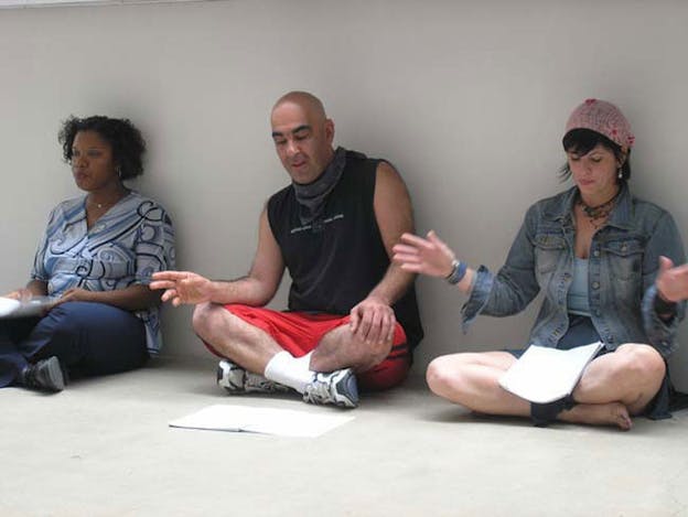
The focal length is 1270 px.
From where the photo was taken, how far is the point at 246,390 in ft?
15.5

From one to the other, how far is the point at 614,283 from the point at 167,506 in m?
1.77

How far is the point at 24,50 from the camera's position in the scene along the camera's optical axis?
5.85 meters

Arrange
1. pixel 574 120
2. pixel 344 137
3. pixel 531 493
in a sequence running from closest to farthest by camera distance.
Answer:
1. pixel 531 493
2. pixel 574 120
3. pixel 344 137

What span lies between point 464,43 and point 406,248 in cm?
111

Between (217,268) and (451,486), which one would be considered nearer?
(451,486)

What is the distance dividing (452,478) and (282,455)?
552mm

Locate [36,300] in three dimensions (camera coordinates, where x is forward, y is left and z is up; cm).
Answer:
(518, 125, -17)

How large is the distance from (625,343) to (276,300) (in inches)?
67.2

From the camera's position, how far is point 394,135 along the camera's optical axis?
16.6ft

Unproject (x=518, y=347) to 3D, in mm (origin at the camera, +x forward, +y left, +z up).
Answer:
(4875, -671, -343)

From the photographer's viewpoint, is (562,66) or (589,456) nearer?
(589,456)

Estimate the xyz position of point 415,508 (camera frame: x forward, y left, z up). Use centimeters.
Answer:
(322, -18, -63)

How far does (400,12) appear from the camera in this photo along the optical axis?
16.3ft

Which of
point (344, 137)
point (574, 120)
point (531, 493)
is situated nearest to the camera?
point (531, 493)

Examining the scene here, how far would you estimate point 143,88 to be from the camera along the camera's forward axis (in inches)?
221

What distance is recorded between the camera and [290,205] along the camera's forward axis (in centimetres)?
502

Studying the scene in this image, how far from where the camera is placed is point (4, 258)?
19.8 feet

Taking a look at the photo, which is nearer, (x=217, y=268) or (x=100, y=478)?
(x=100, y=478)

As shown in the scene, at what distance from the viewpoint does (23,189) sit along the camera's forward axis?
5.94m

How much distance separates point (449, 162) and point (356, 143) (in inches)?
16.3

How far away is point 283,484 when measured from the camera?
3455 millimetres

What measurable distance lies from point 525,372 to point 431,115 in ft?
4.10
